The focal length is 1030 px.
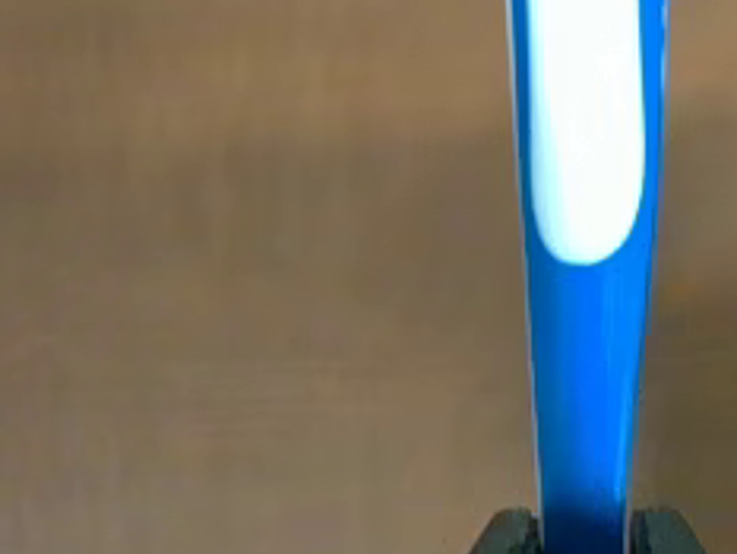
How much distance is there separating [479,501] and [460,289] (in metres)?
0.07

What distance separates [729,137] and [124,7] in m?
0.22

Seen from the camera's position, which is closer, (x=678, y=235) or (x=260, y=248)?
(x=678, y=235)

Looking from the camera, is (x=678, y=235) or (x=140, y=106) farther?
(x=140, y=106)

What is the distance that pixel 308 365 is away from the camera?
36.2cm

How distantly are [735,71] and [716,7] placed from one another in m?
0.02

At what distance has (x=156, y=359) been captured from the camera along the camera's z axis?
0.37 m

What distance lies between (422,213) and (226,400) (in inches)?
3.53

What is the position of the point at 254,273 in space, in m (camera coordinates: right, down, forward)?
(-0.037, -0.002, 0.367)

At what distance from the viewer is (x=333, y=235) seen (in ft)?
1.19

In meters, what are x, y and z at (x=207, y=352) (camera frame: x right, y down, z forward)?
(-0.052, 0.025, 0.367)

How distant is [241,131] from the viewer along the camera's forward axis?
1.218 feet

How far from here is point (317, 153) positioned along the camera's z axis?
1.203 ft

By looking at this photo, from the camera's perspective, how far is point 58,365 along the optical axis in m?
0.38

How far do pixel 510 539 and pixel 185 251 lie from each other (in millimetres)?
296

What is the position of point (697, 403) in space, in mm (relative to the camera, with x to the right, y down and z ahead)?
(111, 44, 340)

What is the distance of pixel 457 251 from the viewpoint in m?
0.36

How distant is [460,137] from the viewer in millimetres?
360

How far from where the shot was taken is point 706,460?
33.9 cm

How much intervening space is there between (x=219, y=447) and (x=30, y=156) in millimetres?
119
